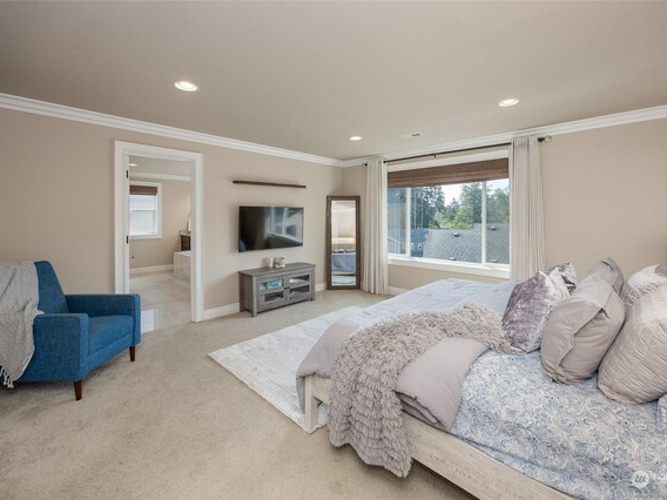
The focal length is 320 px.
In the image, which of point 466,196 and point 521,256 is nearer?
point 521,256

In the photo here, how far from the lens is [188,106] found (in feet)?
10.2

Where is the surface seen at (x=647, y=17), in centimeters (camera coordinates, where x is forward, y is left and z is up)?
(168, -171, 127)

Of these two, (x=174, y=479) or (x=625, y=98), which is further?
(x=625, y=98)

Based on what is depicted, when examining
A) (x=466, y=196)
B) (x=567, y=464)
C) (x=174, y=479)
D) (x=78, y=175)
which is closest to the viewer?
(x=567, y=464)

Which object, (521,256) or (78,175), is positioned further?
(521,256)

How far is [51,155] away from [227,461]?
10.7ft

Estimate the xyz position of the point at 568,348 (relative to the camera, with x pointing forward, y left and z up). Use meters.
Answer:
(1.32, -1.00, -0.41)

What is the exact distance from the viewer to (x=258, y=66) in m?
2.29

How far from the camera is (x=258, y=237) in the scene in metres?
4.81

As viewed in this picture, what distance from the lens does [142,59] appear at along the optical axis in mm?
2218

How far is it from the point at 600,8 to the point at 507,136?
2.54m

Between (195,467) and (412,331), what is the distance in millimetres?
1403

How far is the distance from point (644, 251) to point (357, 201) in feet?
12.9

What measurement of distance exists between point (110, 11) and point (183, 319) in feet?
11.6

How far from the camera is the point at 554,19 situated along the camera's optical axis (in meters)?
1.72

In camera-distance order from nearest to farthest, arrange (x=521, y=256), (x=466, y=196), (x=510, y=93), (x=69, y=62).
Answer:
(x=69, y=62), (x=510, y=93), (x=521, y=256), (x=466, y=196)

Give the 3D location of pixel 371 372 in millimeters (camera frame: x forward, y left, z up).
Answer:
(1549, -188, -596)

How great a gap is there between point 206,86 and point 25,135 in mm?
1855

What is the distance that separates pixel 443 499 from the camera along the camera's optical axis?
154 cm

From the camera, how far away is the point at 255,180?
4807 millimetres

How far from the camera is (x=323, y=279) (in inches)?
235

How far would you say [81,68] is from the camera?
236 cm
